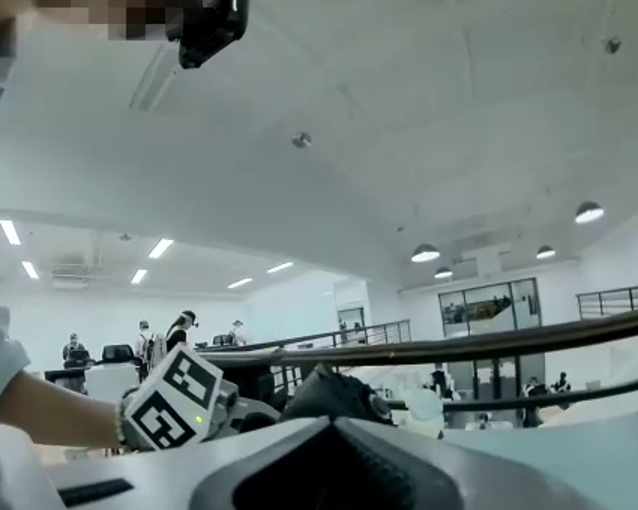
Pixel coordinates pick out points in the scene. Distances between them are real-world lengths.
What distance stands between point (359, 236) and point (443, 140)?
250.8 cm

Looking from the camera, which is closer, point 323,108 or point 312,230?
point 323,108

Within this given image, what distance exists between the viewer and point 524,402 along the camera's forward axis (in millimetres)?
439

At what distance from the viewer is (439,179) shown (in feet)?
12.897

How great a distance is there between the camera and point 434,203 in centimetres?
459.0

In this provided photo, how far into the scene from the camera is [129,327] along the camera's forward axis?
189.88 inches

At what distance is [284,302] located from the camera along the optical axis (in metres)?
6.239

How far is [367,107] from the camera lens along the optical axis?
267.6cm

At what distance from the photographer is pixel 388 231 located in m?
5.628

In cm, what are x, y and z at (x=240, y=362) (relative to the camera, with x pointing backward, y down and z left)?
(-42.3, 21.6, 16.7)

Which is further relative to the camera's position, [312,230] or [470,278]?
[470,278]

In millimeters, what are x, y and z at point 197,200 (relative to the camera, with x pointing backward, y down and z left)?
(-2407, -637, 1332)

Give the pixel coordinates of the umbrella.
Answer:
(337, 393)

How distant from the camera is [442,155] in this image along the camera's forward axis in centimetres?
339.7

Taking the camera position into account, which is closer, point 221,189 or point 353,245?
point 221,189

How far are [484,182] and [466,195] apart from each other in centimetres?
50.7

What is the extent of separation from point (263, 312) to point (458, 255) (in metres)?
5.957

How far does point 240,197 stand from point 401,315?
5596 mm
